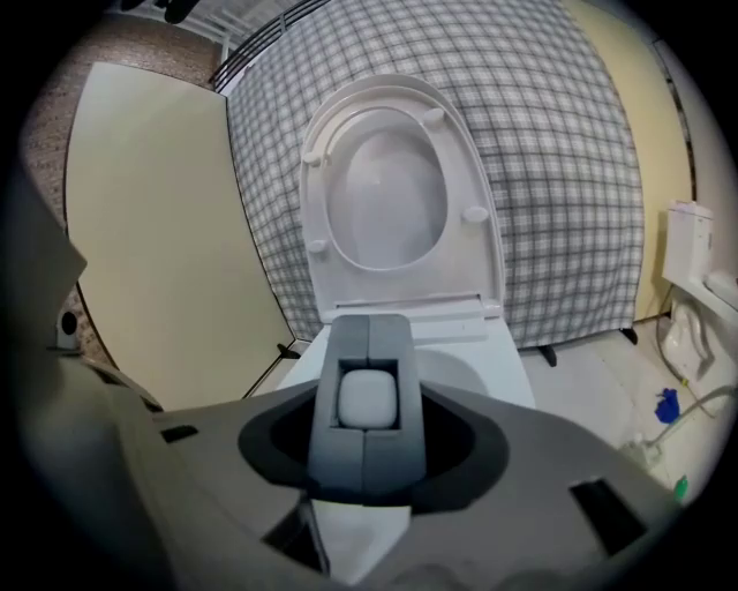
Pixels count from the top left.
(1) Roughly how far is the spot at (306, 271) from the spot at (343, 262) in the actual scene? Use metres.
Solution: approx 0.523 metres
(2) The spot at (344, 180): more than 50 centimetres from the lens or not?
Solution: nope
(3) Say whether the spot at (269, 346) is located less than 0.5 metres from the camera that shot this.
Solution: nope
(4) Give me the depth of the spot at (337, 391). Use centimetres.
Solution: It's roughly 7.5 centimetres from the lens.
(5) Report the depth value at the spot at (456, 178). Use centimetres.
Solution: Its depth is about 23.7 centimetres.
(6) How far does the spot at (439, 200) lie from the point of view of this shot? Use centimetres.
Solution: The camera is 30.1 centimetres from the spot at (439, 200).
